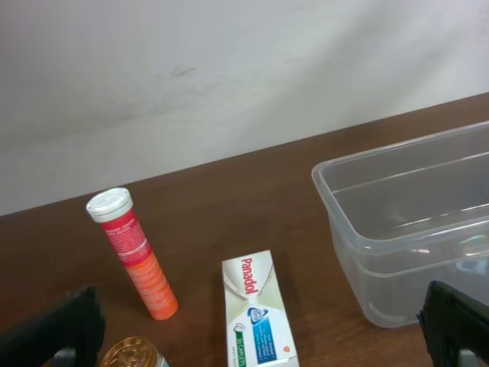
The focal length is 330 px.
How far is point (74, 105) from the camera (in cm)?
55.0
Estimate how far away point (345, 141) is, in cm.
59.0
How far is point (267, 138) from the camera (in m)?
0.629
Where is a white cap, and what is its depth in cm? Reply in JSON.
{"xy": [109, 204], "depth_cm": 25.2}
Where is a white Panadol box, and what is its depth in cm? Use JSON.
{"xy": [259, 334], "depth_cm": 25.5}
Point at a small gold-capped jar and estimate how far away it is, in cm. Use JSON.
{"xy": [132, 353], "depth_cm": 23.1}
